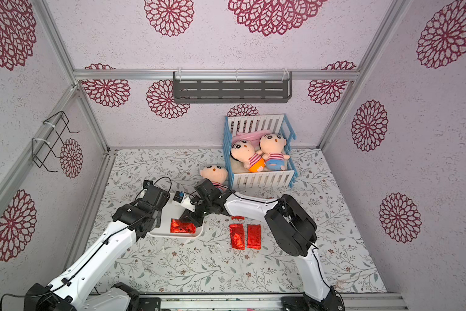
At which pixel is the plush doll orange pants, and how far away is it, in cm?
(242, 151), 104.1 cm
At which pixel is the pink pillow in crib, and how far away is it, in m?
(253, 137), 1.136 m
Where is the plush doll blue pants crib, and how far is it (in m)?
(273, 144), 1.027 m
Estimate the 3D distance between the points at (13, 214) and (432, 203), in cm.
124.9
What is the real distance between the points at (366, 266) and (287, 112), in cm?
72.6
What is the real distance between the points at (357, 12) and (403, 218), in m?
0.731
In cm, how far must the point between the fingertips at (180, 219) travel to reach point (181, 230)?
4.4
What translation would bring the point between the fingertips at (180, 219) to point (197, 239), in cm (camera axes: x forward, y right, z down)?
-1.2, 7.1, 7.6
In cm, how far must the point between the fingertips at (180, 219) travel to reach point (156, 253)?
15.5
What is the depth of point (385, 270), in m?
0.857
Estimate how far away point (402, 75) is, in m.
0.772
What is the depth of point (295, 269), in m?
0.845
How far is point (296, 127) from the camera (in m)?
1.189
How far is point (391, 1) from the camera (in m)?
0.775
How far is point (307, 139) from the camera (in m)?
1.253
